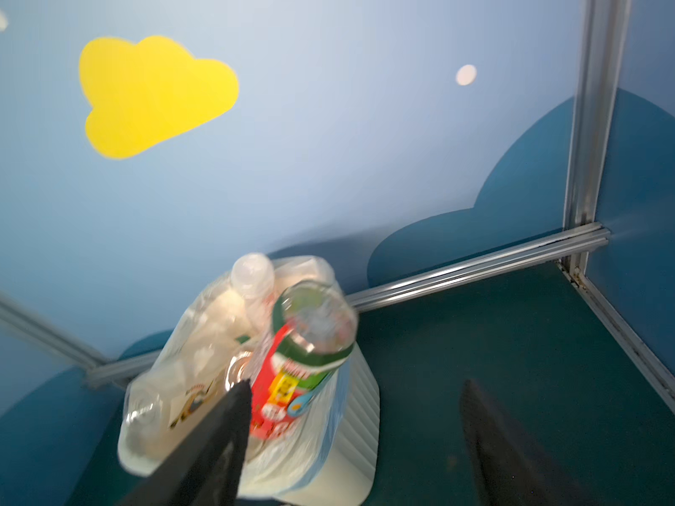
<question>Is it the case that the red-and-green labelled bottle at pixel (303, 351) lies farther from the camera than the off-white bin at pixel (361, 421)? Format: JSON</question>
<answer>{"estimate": false}</answer>
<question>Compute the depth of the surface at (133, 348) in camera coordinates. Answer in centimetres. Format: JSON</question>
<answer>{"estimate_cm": 78.8}</answer>
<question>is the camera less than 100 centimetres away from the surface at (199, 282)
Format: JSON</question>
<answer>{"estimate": true}</answer>
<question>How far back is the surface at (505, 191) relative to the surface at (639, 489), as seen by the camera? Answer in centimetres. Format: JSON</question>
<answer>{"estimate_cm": 13.8}</answer>
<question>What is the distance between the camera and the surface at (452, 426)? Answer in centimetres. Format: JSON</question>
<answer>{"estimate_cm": 46.4}</answer>
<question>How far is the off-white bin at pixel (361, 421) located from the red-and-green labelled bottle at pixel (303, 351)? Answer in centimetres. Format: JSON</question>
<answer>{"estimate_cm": 29.0}</answer>
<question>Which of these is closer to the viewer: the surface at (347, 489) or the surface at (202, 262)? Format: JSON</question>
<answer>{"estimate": "surface at (347, 489)"}</answer>
